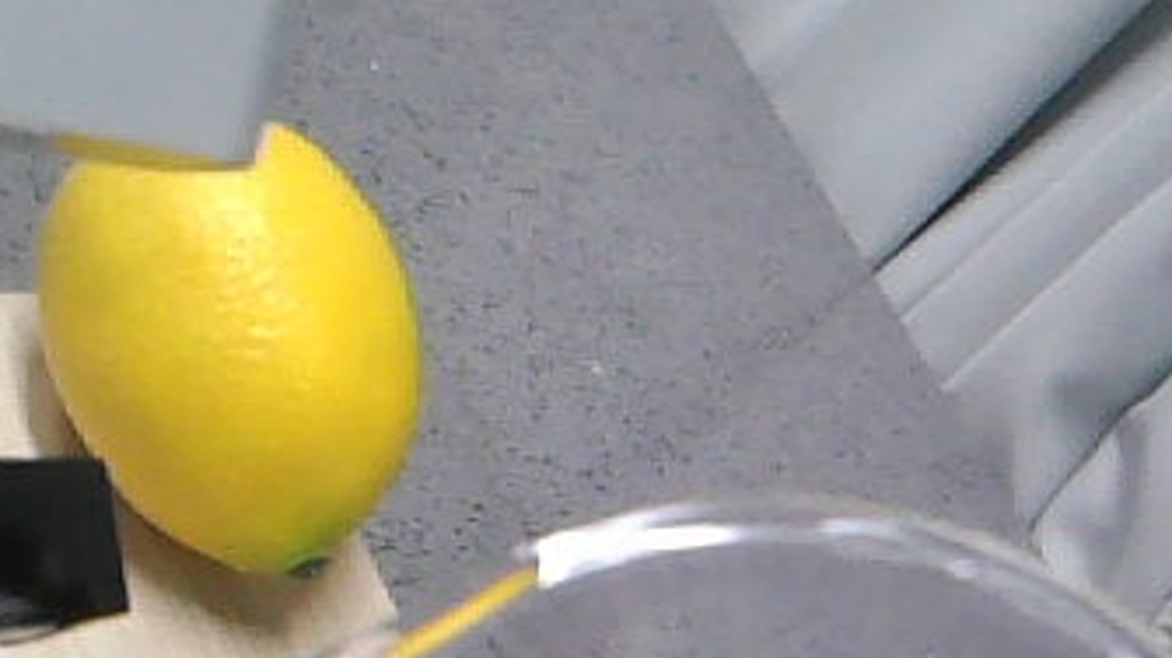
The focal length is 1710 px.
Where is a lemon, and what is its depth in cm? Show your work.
Position in the image: (225, 313)
Opposite edges: (56, 385), (419, 327)
Span in the image = sqrt((419 - 56)^2 + (385 - 327)^2) = 368 px
True span ≈ 6.2 cm
Depth = focal length * true span / span in the image = 1710 * 6.2 / 368 = 28.8 cm
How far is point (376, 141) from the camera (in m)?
0.483
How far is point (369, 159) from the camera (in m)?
0.476
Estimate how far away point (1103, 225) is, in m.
0.611
